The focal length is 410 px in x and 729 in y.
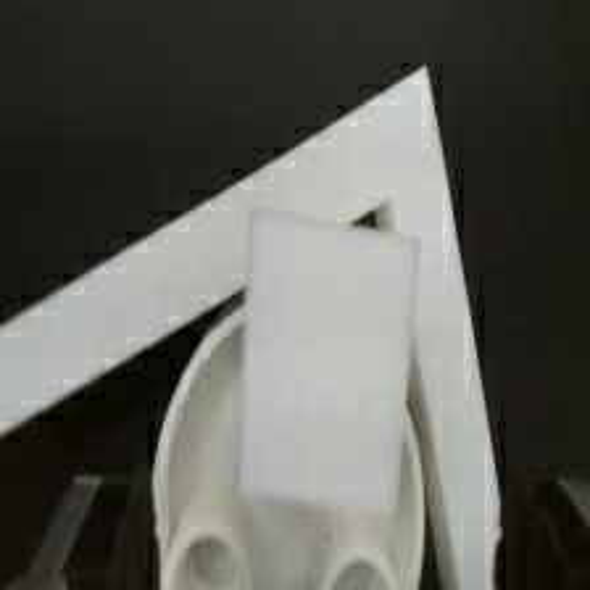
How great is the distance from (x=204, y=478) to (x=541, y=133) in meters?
0.17

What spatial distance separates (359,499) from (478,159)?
12.3 centimetres

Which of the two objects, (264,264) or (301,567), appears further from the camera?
(301,567)

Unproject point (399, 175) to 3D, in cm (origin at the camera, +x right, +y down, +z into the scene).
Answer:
(3.6, -2.4, 15.2)

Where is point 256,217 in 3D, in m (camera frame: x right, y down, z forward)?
(-0.010, -0.009, 0.094)

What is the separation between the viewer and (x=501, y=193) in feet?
0.60

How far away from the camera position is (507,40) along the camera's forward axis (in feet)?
0.59

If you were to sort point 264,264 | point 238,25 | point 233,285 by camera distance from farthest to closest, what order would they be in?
point 238,25, point 233,285, point 264,264

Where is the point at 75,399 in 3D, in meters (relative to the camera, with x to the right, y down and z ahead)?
(-0.097, 0.026, 0.181)

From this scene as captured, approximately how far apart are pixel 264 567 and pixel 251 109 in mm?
110

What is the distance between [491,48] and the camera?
0.18 metres

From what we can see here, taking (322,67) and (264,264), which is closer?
(264,264)

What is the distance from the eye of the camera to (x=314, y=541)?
0.18 metres

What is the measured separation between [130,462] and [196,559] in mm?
41

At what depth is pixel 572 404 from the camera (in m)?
0.19

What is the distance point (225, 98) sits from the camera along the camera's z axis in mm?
175

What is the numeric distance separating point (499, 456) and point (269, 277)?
14.7 centimetres

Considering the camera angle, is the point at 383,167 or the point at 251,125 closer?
the point at 383,167

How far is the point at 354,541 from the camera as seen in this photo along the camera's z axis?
161 millimetres

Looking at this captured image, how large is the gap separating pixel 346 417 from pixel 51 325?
113mm

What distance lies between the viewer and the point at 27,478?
0.597ft

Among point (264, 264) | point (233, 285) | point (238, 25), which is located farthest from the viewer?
point (238, 25)

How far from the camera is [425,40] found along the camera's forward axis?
17.8 centimetres
